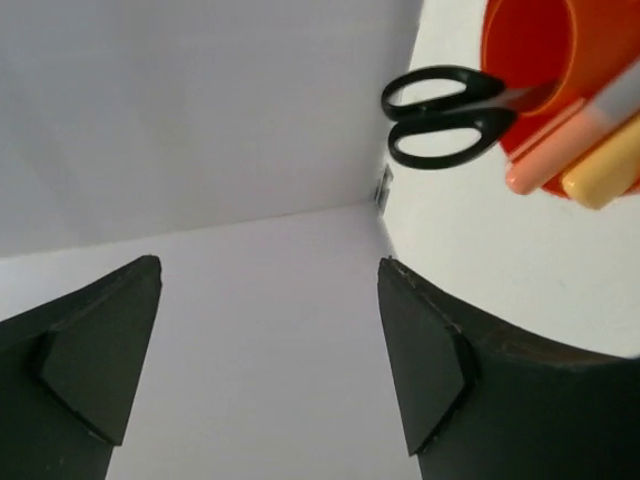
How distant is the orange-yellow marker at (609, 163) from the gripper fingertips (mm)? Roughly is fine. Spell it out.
one hundred forty-one millimetres

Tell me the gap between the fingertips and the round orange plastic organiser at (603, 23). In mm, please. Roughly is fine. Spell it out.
one hundred fifty-seven millimetres

